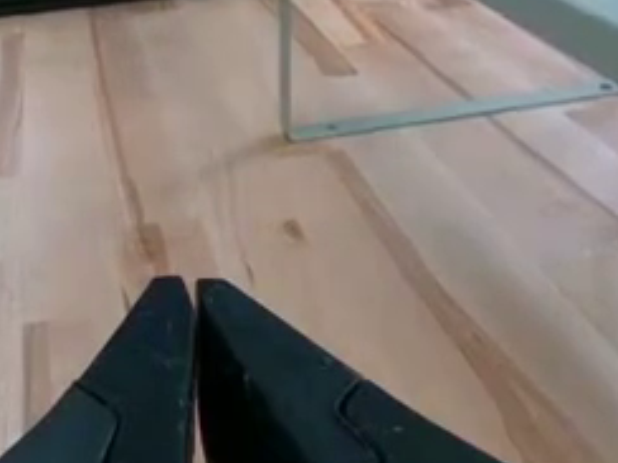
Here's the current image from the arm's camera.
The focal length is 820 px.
Query: Can you tell how far pixel (414,29) is from the camera? Measure in inches.
Result: 24.0 in, roughly.
Query: Tell me the distance between the camera and pixel (479,87). Measure in inches.
Result: It's 20.8 in away.
Query: depth from camera for pixel (82,340)
Measure in inches.
Result: Pixel (82,340) sits about 12.6 in away.
Query: What distance separates pixel (92,59) from the camera? Measure in inches.
Result: Roughly 22.1 in from the viewpoint.
Query: From the camera, how far is pixel (132,436)? Measure in inches.
Result: Around 2.6 in.
